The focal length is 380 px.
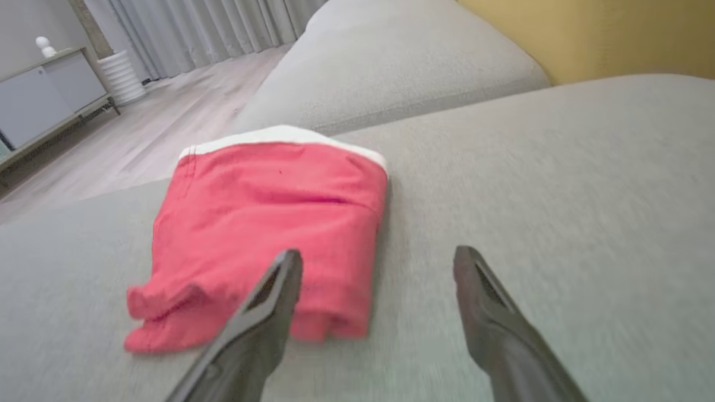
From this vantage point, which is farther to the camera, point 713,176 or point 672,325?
point 713,176

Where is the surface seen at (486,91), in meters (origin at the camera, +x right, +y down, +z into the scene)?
(0.195, -0.165, 0.572)

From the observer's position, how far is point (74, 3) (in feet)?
9.390

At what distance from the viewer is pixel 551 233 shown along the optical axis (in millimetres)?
214

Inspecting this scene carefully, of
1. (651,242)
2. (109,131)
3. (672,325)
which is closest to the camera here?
(672,325)

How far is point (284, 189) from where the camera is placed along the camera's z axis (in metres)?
0.243

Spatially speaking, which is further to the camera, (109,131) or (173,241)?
(109,131)

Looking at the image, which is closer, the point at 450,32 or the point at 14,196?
the point at 450,32

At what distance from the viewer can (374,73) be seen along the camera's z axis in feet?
2.171

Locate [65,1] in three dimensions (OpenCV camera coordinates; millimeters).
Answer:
(-2254, -1545, 3003)

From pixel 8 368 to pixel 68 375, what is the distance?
0.058 metres

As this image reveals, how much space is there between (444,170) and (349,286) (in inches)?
5.94

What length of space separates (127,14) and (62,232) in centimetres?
398.7

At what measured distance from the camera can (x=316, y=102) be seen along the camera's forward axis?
63.8cm

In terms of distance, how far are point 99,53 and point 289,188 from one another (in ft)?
11.846

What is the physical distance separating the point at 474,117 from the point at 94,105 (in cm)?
304.1

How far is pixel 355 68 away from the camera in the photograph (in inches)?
27.65

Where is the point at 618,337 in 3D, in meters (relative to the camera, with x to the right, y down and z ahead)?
(0.116, 0.060, 0.156)

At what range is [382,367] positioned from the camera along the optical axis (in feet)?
0.568

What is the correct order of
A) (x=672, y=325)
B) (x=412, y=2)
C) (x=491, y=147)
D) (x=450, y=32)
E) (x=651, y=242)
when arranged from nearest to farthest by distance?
(x=672, y=325)
(x=651, y=242)
(x=491, y=147)
(x=450, y=32)
(x=412, y=2)

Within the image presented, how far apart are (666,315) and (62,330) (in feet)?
1.173

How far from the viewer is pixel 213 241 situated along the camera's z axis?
224 mm

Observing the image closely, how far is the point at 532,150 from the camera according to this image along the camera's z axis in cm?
29.3
